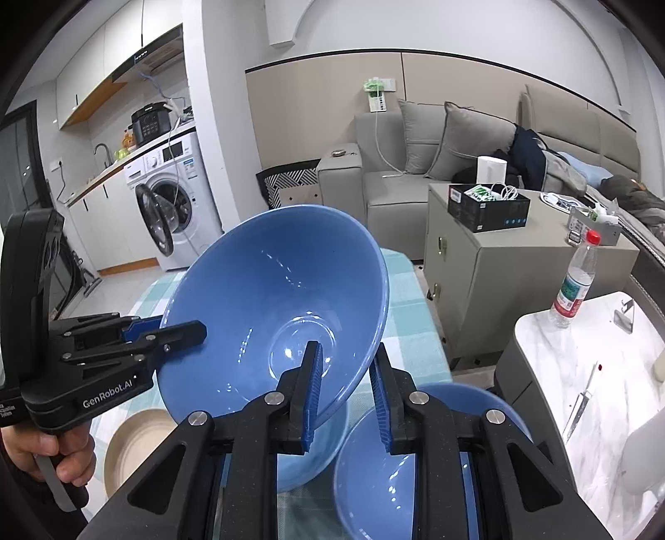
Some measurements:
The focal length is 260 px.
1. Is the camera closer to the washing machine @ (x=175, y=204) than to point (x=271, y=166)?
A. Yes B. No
A. Yes
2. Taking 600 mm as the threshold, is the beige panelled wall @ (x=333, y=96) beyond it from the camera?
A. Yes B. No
A. Yes
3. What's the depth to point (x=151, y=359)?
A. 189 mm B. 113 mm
B. 113 mm
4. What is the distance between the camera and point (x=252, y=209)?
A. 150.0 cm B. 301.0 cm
A. 150.0 cm
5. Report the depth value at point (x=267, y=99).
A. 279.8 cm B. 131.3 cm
B. 131.3 cm
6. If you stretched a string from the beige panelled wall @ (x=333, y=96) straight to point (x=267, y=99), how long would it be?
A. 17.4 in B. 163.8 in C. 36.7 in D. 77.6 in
A. 17.4 in
